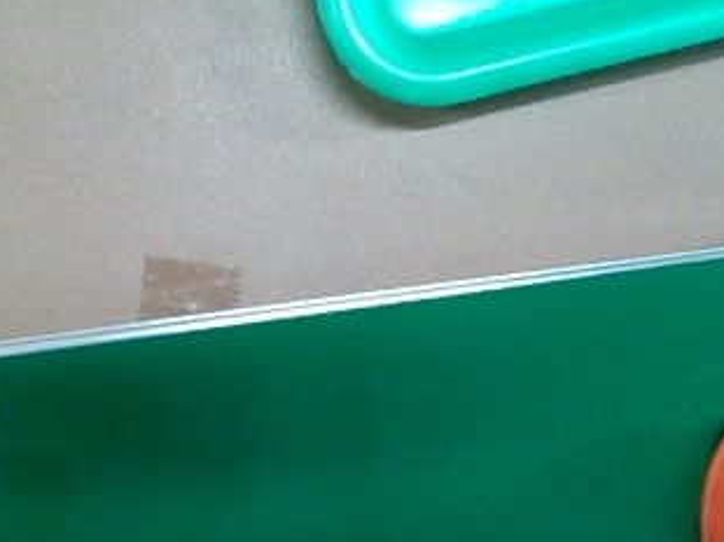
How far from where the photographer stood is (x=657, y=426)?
21.1 centimetres

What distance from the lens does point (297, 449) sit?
0.202 meters

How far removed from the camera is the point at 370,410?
0.204 meters

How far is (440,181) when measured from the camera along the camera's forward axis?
0.895 feet

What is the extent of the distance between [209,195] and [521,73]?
93mm

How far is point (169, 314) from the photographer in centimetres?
26.6

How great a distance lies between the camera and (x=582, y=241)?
0.915 feet

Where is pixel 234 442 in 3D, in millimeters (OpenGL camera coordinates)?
(-29, -39, -200)

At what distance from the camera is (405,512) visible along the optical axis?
205 mm

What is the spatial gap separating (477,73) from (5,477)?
157 millimetres

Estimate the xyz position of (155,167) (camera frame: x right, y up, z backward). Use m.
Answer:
(-0.061, 0.030, -0.263)

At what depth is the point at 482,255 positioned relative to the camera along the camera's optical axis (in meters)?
0.276

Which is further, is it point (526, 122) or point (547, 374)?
point (526, 122)

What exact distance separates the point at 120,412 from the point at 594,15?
0.169 meters

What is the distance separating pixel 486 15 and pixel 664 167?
0.069m

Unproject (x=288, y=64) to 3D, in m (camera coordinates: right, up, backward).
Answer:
(-0.022, 0.059, -0.266)

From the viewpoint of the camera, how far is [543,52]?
25.1 centimetres

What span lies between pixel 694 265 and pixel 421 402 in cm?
6.8

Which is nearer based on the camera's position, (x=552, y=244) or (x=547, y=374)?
(x=547, y=374)

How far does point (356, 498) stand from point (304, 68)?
0.418 ft
